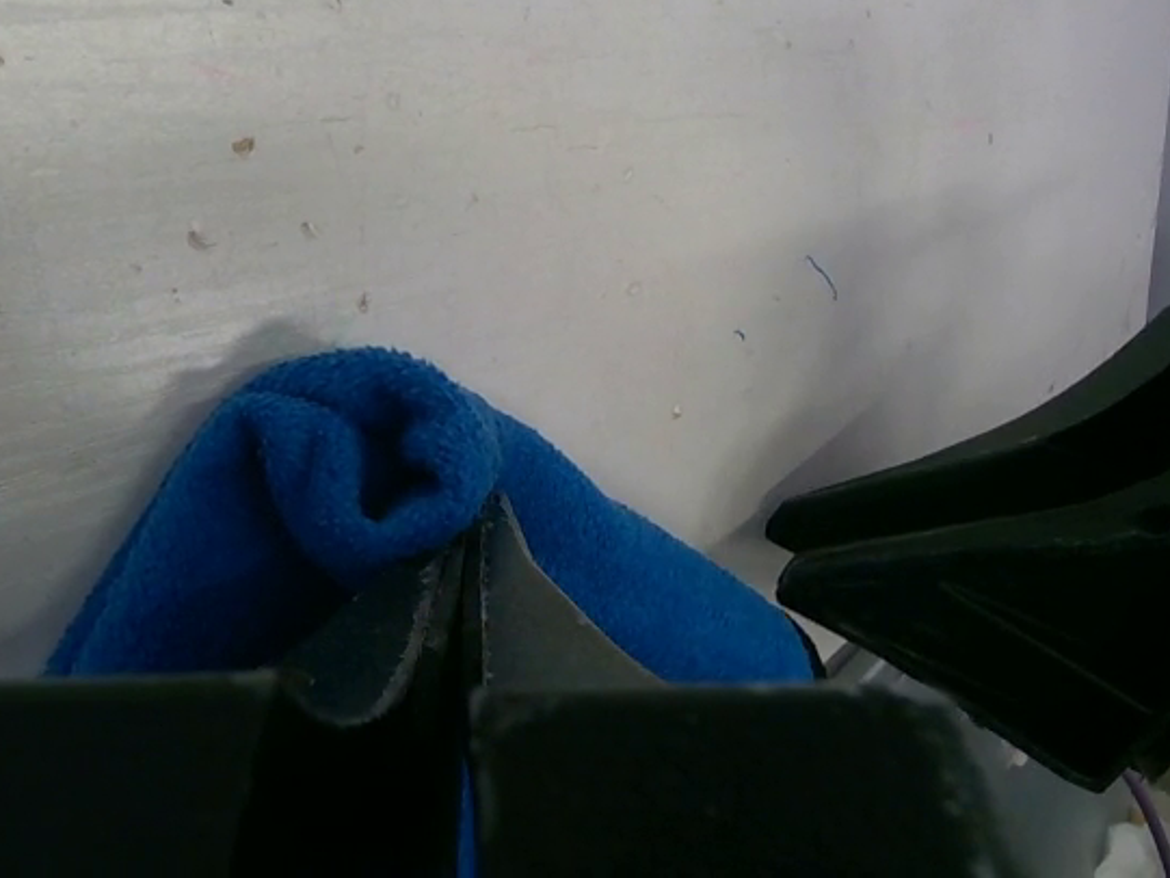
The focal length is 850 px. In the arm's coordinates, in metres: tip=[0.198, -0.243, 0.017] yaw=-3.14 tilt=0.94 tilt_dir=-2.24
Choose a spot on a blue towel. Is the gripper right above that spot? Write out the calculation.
Blue towel: at (357, 468)
Spot straight below the gripper: (433, 488)
Gap right in the picture ~ -0.028 m
Gap up in the picture ~ 0.014 m
Picture right, in the arm's axes = (cos(yaw), sin(yaw)) = (cos(-3.14), sin(-3.14)) = (-1.000, -0.002)
Picture up, in the arm's axes = (-sin(yaw), cos(yaw)) = (0.002, -1.000)
Move = gap right * picture right + gap up * picture up = -0.028 * (-1.000, -0.002) + 0.014 * (0.002, -1.000) = (0.028, -0.014) m
Goal = tip + move = (0.198, -0.243) + (0.028, -0.014) = (0.226, -0.257) m
Distance to move = sqrt(0.028**2 + (-0.014)**2) = 0.031 m
Lined up (within 0.02 m)? 0.031 >= 0.02, so no
